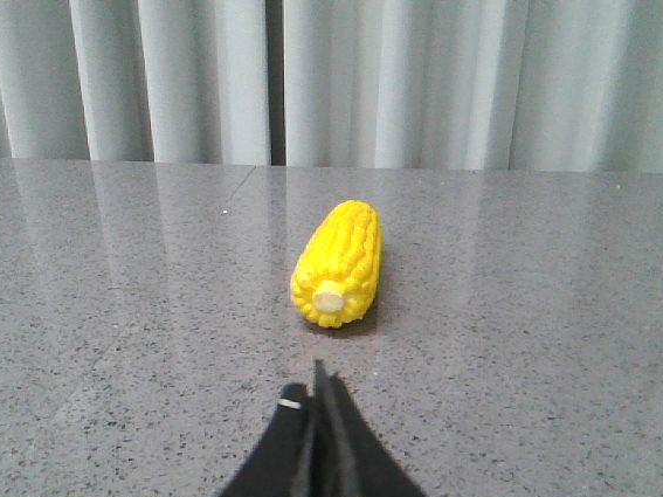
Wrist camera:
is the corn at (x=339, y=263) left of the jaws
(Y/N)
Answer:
N
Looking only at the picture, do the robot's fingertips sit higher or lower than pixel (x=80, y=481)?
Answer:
In the picture, the robot's fingertips appear higher than pixel (x=80, y=481).
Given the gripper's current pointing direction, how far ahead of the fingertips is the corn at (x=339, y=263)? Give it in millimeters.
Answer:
208 millimeters ahead.
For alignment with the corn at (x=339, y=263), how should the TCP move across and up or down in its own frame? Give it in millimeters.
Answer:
It's 14 millimeters to the right and 42 millimeters down in the gripper's frame.
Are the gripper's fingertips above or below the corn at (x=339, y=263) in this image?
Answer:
In the image, the gripper's fingertips are below the corn at (x=339, y=263).
